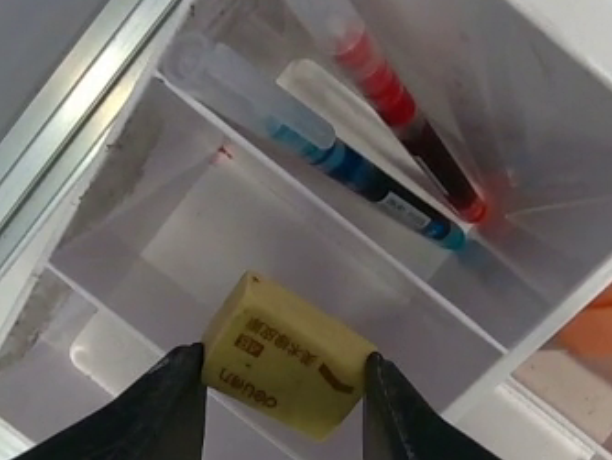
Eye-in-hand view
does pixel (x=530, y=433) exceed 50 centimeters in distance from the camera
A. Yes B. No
B
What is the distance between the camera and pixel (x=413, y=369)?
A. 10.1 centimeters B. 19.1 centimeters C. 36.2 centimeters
B
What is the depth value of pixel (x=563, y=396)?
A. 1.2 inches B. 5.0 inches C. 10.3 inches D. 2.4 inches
C
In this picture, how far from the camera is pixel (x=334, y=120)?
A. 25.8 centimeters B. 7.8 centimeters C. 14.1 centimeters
A
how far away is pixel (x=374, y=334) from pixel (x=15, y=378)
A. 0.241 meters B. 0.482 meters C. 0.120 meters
C
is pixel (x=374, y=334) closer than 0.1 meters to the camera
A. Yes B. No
B
